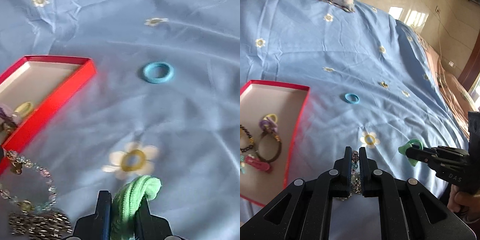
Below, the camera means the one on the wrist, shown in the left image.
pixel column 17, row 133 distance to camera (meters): 0.28
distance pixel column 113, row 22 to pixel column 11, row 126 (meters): 0.31
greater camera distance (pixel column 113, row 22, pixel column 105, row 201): pixel column 113, row 22
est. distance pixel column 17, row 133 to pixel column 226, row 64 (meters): 0.27
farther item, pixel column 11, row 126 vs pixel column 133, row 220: pixel column 11, row 126
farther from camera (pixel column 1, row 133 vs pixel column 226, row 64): pixel column 1, row 133
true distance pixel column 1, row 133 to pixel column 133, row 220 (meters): 0.30
